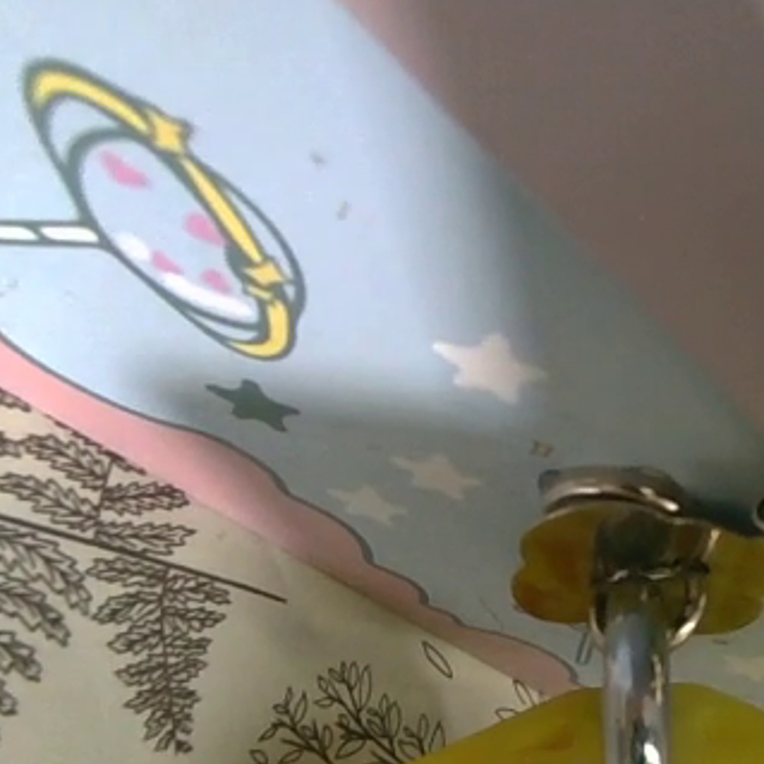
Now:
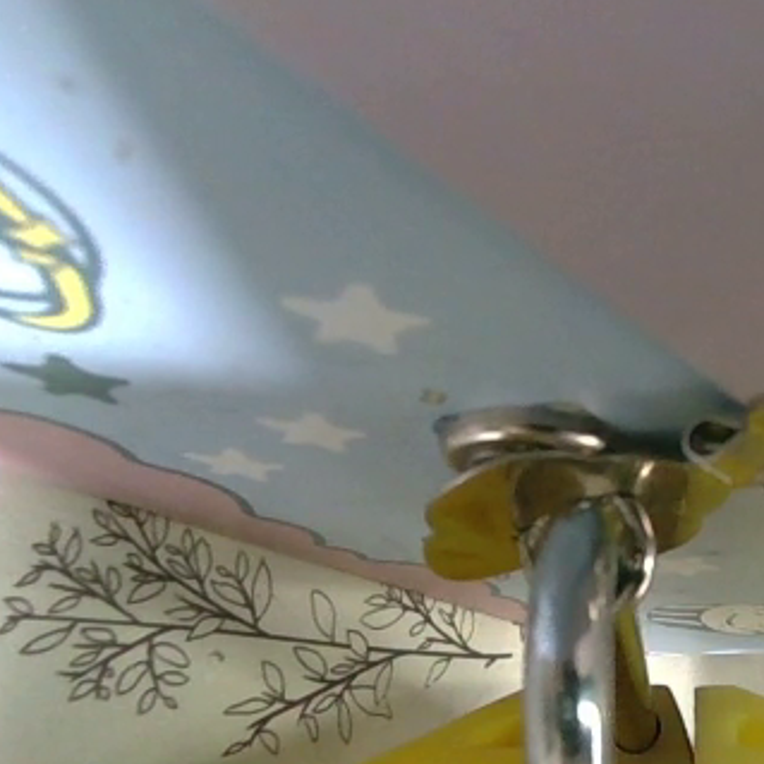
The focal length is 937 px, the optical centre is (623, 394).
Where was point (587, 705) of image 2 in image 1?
moved
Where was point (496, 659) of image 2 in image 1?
out of view
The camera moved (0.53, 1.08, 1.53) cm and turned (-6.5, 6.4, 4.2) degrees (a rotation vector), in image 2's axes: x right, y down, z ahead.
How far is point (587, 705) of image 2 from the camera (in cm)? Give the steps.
In image 1: it moved, so can't triangulate
Estimated depth ≈ 6.2 cm
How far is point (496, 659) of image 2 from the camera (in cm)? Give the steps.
In image 1: out of view, so can't triangulate
Estimated depth ≈ 11.7 cm
